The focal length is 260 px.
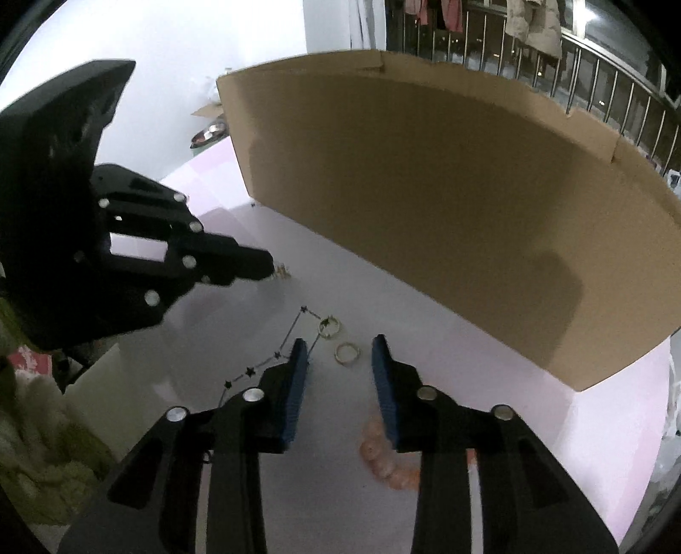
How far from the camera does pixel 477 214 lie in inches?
3.75

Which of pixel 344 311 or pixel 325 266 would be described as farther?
pixel 325 266

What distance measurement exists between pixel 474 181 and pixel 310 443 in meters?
0.14

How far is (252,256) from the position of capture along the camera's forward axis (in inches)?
6.02

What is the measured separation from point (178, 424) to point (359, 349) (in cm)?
10.5

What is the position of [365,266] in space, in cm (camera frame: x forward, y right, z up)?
(18.0, 2.0, 1.2)

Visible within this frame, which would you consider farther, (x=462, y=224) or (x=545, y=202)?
(x=462, y=224)

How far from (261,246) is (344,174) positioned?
0.10 metres

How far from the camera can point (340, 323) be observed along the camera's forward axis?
0.517 feet

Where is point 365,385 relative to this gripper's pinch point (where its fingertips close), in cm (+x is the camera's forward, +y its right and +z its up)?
(0.6, 1.4, -1.9)

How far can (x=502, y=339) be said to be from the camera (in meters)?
0.14

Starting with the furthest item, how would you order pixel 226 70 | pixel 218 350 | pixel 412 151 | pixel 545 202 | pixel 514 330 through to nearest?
pixel 226 70
pixel 218 350
pixel 514 330
pixel 412 151
pixel 545 202

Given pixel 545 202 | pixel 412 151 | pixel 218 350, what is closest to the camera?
pixel 545 202

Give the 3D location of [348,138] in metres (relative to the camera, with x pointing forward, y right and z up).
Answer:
(0.115, 0.006, 0.071)

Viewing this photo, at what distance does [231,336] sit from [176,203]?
9.6 centimetres

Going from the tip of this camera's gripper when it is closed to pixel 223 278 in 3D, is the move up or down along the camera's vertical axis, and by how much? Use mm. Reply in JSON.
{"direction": "up", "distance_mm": 40}

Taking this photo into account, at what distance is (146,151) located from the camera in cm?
102.3

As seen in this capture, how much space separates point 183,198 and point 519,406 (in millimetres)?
250

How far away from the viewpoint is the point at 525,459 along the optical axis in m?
0.05

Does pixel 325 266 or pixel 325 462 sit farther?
pixel 325 266

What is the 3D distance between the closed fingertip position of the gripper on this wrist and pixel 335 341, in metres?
0.02

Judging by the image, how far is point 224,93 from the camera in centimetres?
14.9

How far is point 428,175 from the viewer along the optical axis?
0.330 ft

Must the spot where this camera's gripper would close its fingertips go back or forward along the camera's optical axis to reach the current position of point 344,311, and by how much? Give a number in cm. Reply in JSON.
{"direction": "forward", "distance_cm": 3.3}

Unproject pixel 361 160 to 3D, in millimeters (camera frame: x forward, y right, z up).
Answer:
(121, 12, 61)

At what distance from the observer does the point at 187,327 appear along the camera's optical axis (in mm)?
165

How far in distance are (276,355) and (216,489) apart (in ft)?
0.35
